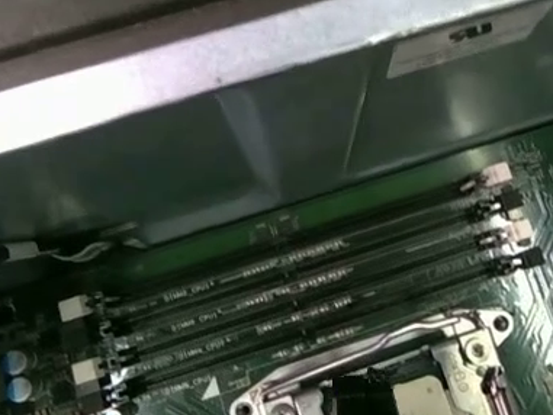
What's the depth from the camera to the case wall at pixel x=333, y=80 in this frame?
4.1 in.
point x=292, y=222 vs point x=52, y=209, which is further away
The farther one is point x=292, y=222.
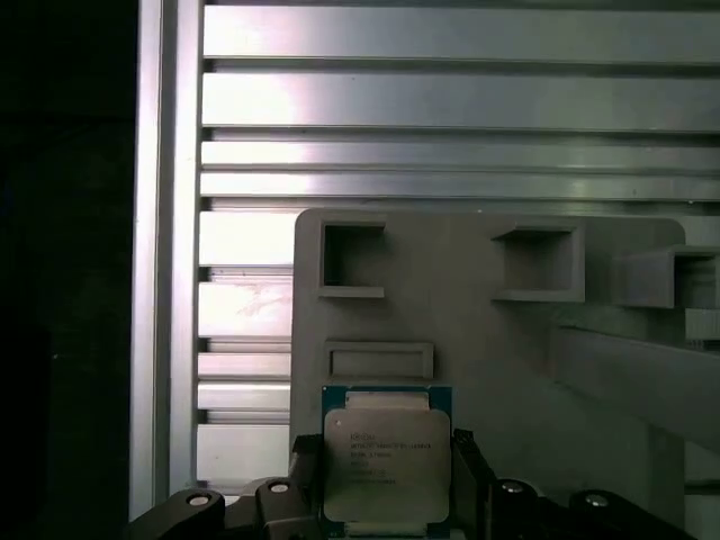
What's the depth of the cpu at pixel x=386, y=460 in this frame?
5.8 in.
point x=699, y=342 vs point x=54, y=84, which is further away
The farther one is point x=54, y=84.
